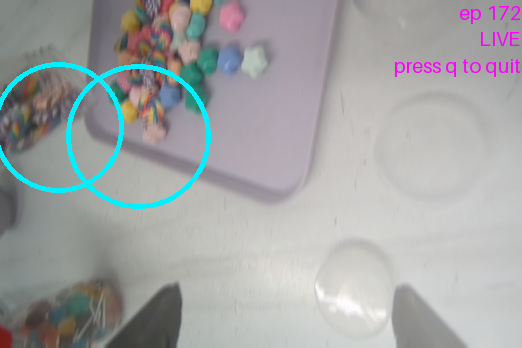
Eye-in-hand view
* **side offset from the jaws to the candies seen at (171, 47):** Left: 114mm
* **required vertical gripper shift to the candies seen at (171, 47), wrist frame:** Up: 38mm
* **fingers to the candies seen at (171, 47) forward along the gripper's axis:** 223mm
